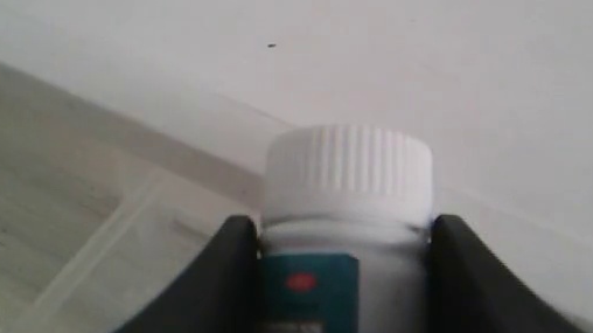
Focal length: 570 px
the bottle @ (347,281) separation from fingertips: 2.5 centimeters
